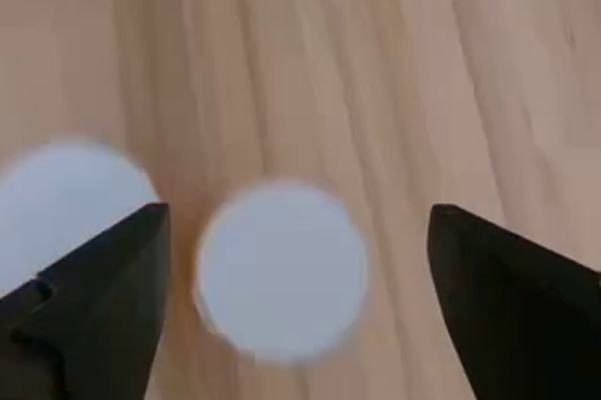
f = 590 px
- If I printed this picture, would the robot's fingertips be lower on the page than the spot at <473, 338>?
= no
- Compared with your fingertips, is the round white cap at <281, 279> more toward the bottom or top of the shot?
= bottom
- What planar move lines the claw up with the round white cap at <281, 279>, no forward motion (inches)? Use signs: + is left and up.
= 0.1, -1.3
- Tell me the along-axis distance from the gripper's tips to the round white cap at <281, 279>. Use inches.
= 1.2
